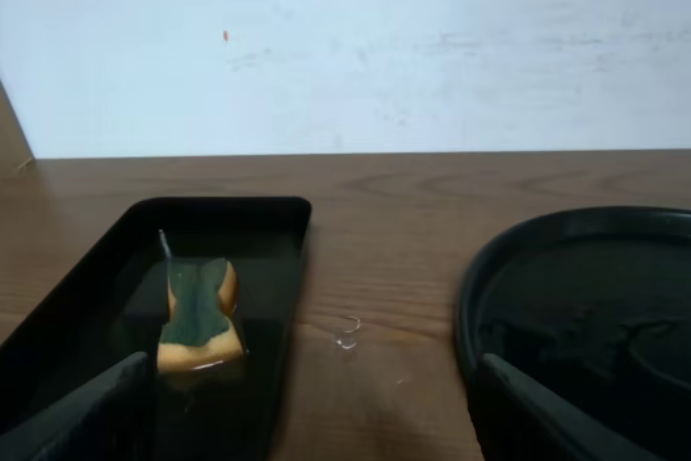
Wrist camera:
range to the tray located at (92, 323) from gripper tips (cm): 31.4
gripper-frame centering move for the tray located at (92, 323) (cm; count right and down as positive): [-18.1, 15.4]
